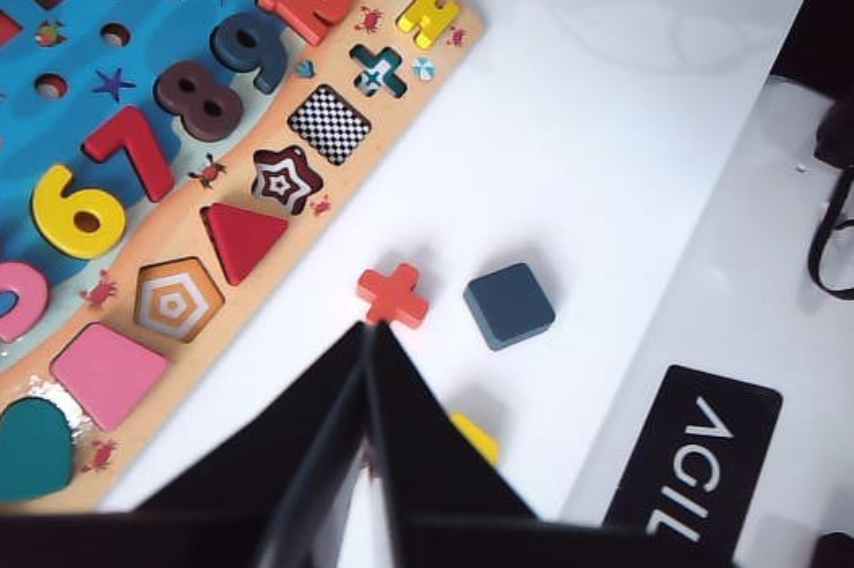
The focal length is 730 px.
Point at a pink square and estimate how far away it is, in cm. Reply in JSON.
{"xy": [109, 370], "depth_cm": 33.4}
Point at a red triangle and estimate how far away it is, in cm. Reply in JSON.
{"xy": [242, 236], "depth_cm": 37.6}
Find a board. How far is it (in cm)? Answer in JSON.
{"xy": [133, 122], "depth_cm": 37.4}
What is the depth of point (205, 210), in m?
0.380
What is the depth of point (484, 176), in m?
0.444
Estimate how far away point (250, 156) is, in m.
0.400
